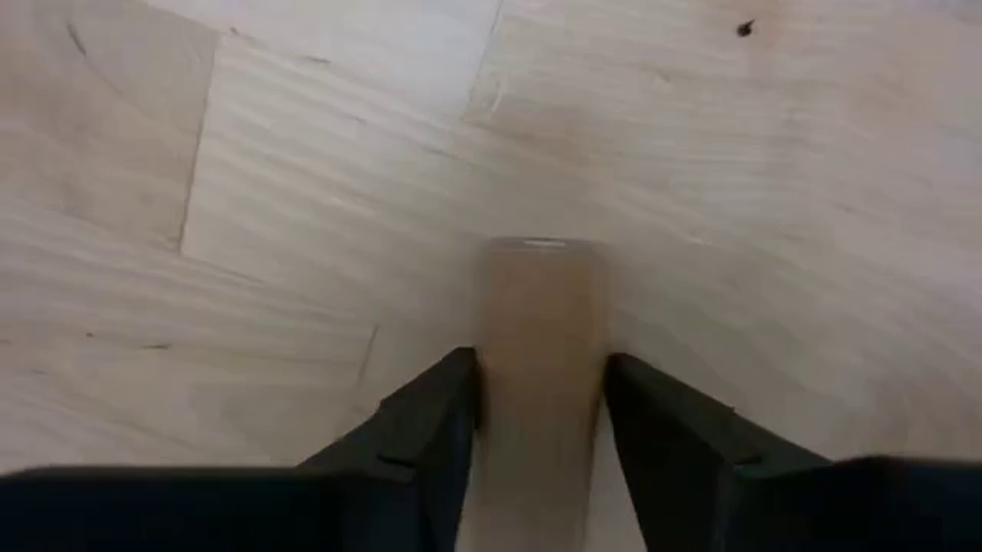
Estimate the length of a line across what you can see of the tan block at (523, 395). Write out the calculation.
Physical span ~ 2.3 cm
Edge pixels: (482, 393), (600, 400)
Span in pixels = sqrt((600 - 482)**2 + (400 - 393)**2) = 118 px
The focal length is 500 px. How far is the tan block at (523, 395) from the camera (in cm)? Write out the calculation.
Distance from the camera = focal length * physical span / span in pixels = 500 * 2.3 / 118 = 9.7 cm
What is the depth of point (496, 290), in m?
0.094
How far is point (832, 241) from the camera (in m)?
0.096
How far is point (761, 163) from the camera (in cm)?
9.4
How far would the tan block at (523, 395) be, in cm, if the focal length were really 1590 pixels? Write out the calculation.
Distance from the camera = focal length * physical span / span in pixels = 1590 * 2.3 / 118 = 31.0 cm
